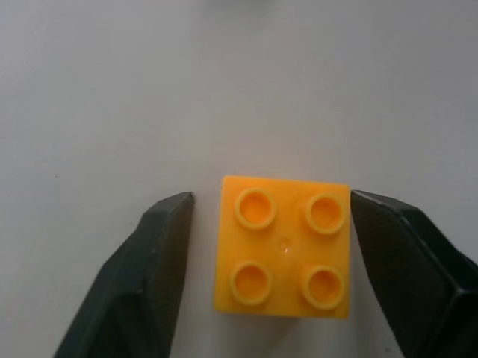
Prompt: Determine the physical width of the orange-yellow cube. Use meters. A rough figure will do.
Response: 0.04

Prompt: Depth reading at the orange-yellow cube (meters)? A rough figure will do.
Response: 0.08

